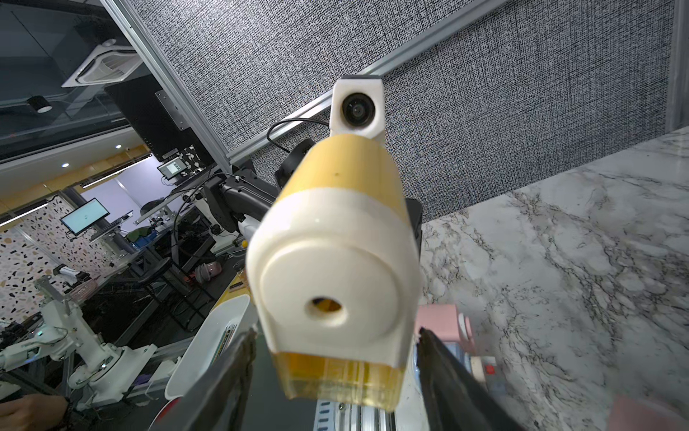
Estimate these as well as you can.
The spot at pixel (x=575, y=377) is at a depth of thirty centimetres.
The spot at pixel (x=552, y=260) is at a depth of forty-two centimetres.
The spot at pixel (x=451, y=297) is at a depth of forty-six centimetres.
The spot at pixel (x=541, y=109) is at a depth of fifty-eight centimetres.
